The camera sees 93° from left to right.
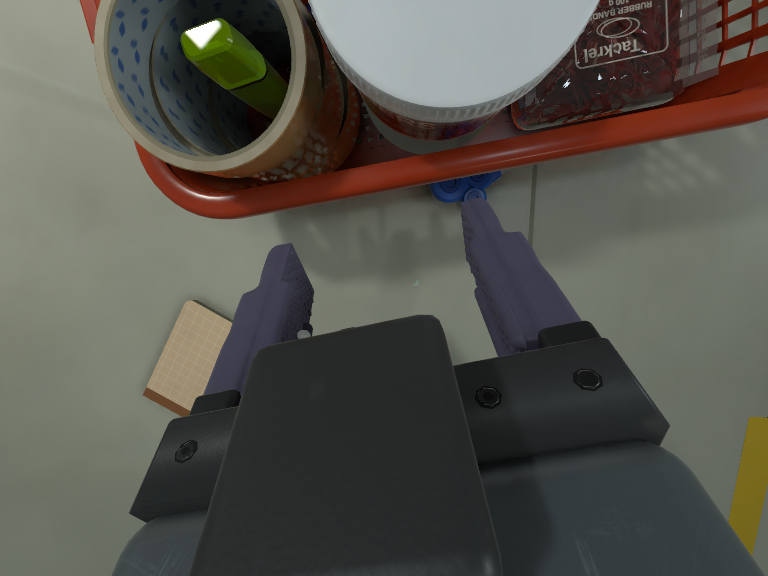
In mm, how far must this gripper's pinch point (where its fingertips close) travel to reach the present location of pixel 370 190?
42

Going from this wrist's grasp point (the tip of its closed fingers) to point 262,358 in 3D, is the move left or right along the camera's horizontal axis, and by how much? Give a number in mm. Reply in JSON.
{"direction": "left", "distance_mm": 18}

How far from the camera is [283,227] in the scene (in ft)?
0.92

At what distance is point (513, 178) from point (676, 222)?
12.1 cm

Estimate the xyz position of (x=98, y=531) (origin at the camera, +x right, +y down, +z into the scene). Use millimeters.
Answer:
(-277, 236, 351)

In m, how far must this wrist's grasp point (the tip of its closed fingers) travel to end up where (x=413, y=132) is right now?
0.08

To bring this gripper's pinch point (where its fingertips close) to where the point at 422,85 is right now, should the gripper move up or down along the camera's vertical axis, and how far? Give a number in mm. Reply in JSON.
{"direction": "up", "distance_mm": 56}

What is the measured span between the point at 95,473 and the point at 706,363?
21.01 inches

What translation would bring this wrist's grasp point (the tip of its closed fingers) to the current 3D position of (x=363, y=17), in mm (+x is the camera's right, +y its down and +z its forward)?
(-6, -78, -31)

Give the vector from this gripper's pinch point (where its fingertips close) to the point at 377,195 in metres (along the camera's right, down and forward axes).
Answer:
(-0.004, -0.053, 0.114)

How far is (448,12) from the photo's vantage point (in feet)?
0.41

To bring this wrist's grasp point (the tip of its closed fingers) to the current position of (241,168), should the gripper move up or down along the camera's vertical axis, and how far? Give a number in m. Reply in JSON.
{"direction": "up", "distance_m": 0.035}

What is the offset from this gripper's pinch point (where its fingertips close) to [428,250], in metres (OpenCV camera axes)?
(0.035, -0.012, 0.119)

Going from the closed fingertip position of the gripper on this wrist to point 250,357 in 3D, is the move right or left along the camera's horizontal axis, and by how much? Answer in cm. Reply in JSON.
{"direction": "left", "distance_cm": 3.8}

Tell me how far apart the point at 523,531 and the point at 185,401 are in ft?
1.08

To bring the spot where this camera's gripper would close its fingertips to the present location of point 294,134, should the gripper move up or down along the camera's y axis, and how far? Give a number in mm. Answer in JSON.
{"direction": "up", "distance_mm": 51}

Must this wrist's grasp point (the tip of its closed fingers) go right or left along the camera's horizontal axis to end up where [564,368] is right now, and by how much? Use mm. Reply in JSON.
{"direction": "right", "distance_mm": 35}

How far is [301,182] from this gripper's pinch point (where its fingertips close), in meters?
0.06

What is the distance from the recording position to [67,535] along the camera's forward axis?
1.164ft

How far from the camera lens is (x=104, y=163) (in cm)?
28.1
